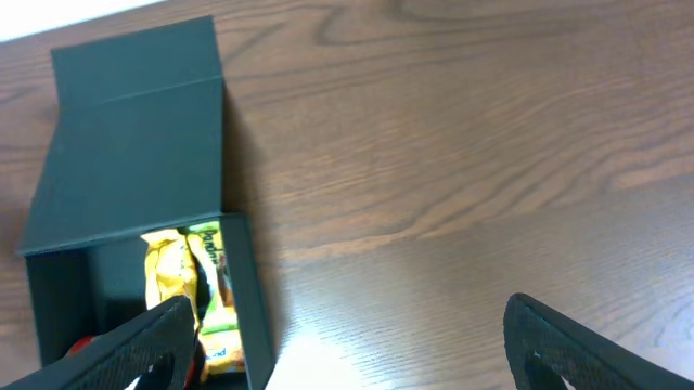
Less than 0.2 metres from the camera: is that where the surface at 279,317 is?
No
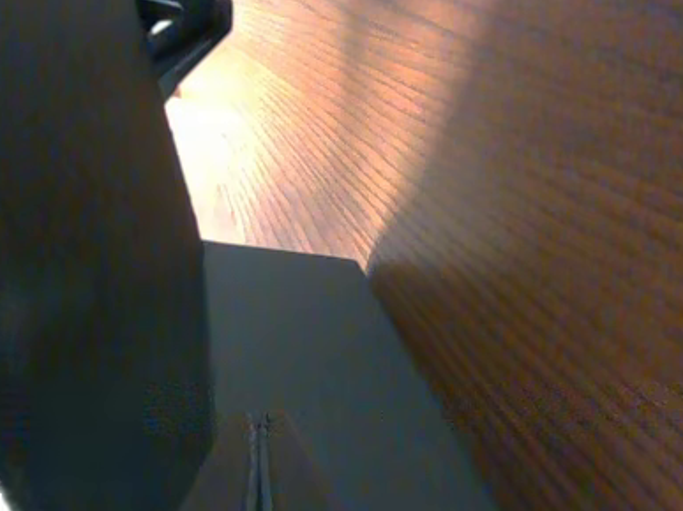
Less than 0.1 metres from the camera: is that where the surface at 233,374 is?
No
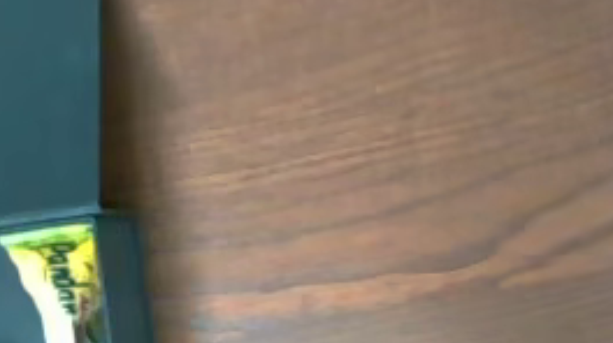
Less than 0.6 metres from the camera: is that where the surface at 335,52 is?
Yes
